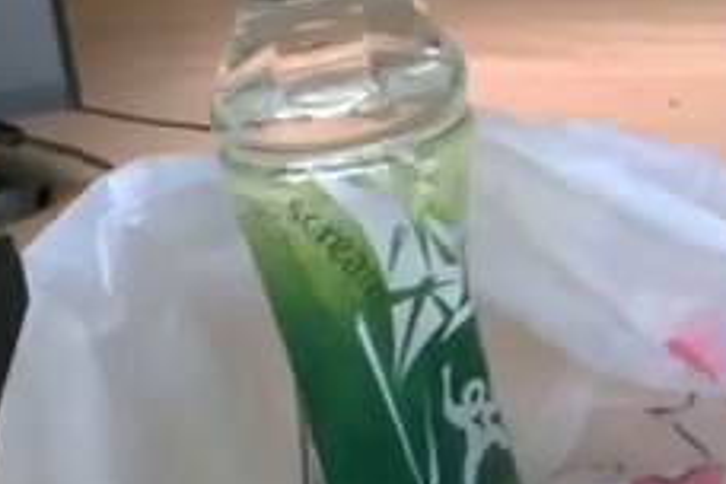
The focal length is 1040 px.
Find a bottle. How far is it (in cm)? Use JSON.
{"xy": [345, 122], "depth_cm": 24.0}
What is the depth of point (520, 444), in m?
0.373
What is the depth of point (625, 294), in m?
0.331
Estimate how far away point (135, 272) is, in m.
0.285
